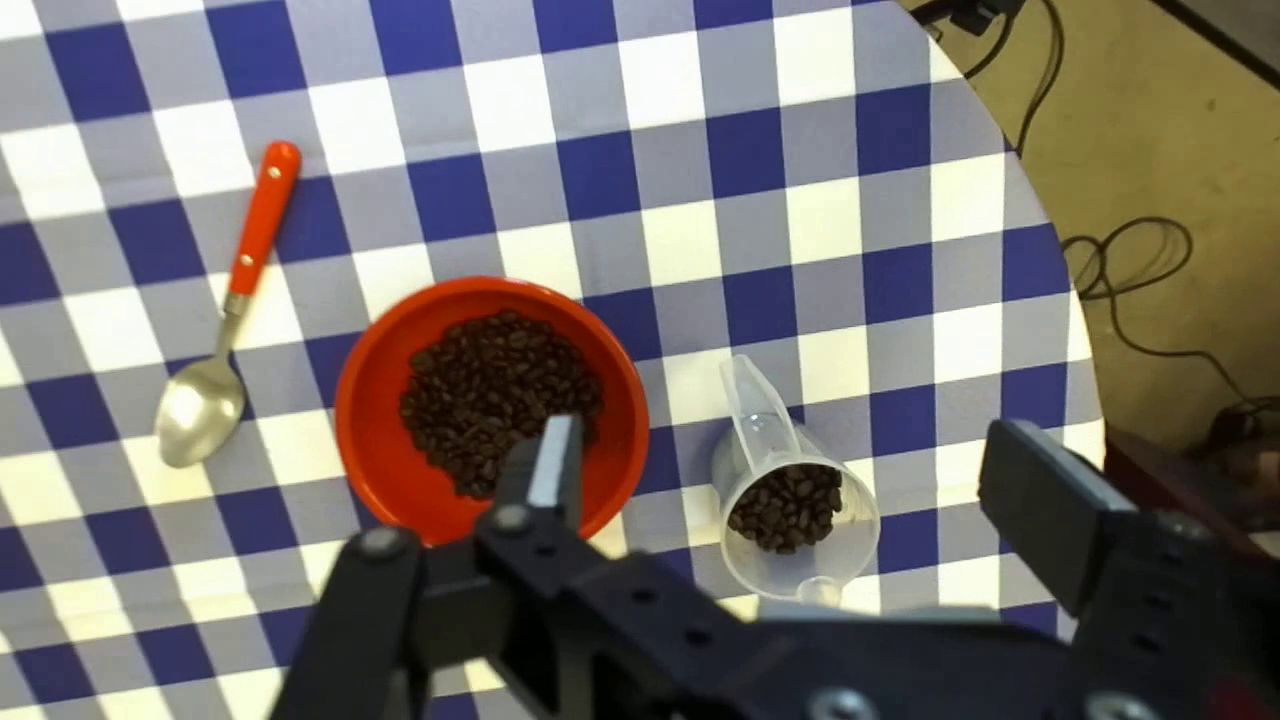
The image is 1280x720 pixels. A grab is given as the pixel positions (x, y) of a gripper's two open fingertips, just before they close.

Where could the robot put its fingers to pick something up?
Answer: [[700, 493], [845, 437]]

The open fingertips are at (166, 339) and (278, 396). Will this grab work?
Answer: No

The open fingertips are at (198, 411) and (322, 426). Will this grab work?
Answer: No

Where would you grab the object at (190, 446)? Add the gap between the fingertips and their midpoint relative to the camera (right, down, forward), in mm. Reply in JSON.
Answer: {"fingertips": [[154, 396], [255, 433]], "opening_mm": 60, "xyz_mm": [-258, 33, 437]}

